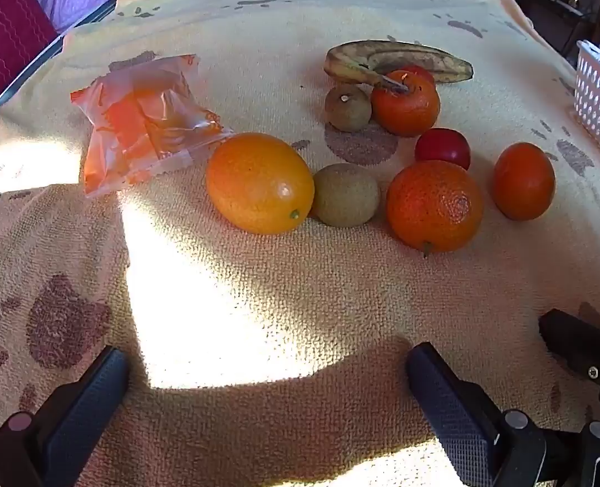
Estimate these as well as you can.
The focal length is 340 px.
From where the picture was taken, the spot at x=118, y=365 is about 0.09 m away.
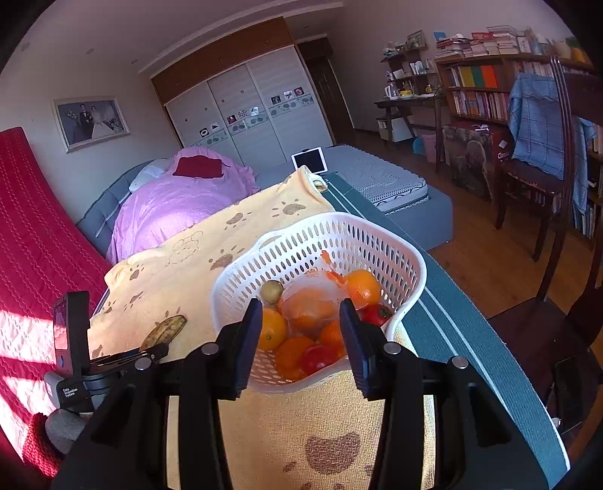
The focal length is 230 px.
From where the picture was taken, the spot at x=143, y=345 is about 0.25 m away.
